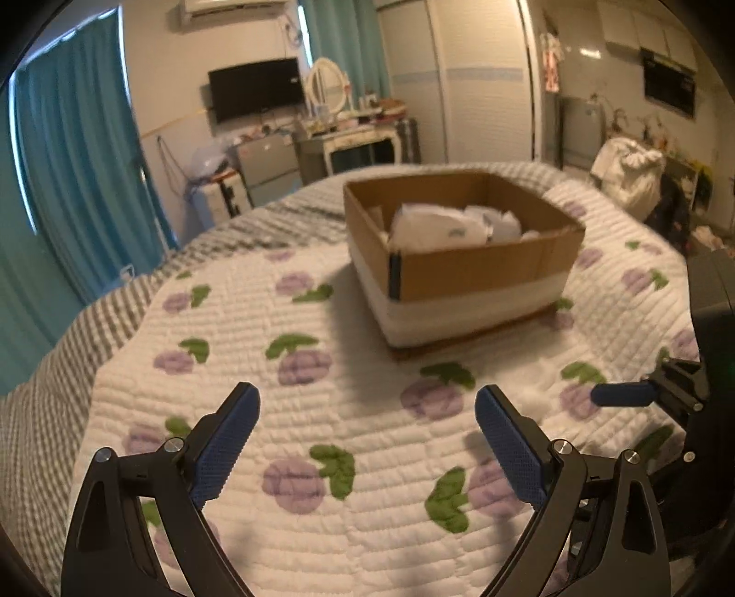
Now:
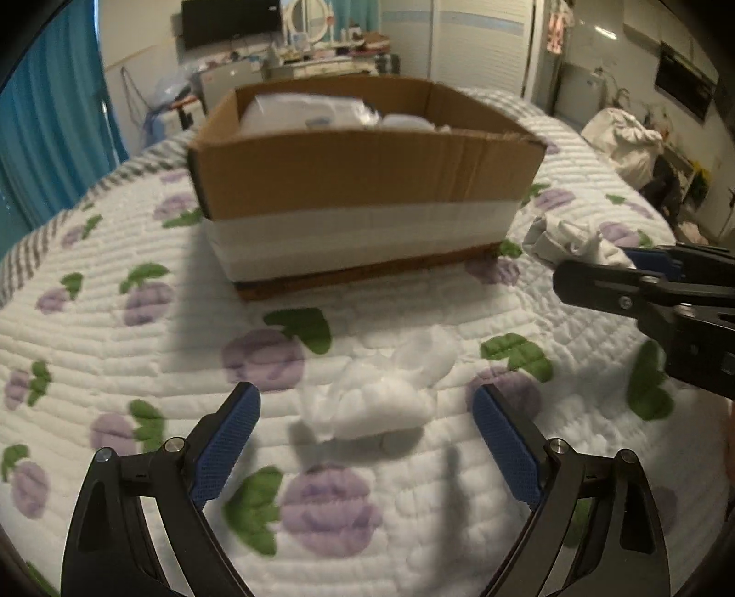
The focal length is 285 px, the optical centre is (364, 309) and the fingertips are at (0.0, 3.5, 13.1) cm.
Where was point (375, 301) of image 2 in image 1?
[492, 352]
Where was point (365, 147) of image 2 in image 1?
[495, 255]
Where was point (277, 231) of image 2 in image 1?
[438, 310]
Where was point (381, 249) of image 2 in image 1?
[493, 316]
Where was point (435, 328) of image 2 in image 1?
[541, 360]
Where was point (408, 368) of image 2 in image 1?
[534, 384]
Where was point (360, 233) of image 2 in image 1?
[484, 307]
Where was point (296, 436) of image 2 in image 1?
[469, 443]
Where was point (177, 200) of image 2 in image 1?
[295, 279]
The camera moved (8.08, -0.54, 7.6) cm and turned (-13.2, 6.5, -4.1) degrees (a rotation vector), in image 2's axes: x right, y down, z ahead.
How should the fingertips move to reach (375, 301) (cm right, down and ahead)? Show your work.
In image 1: (492, 352)
Lens distortion: too large to triangulate
Depth by eye ≈ 18.3 cm
Right of the camera = (x - centre x) * depth / focal length = (375 - 364) * 18.3 / 285 = 0.7 cm
Down from the camera = (y - centre y) * depth / focal length = (301 - 309) * 18.3 / 285 = -0.5 cm
From the fingertips = (right, down, depth) - fingertips = (0.7, -0.5, 18.3) - (0.0, 3.5, 13.1) = (0.7, -4.0, 5.2) cm
If I closed now, would that point be between the fingertips? no
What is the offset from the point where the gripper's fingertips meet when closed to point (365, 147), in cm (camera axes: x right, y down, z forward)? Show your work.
In image 1: (495, 255)
Lens distortion: too large to triangulate
Depth by eye ≈ 11.2 cm
Right of the camera ≈ 0.1 cm
Down from the camera ≈ -7.2 cm
From the fingertips = (right, down, depth) - fingertips = (0.1, -7.2, 11.2) - (0.0, 3.5, 13.1) = (0.1, -10.7, -1.9) cm
If I closed now, would that point be between the fingertips? no
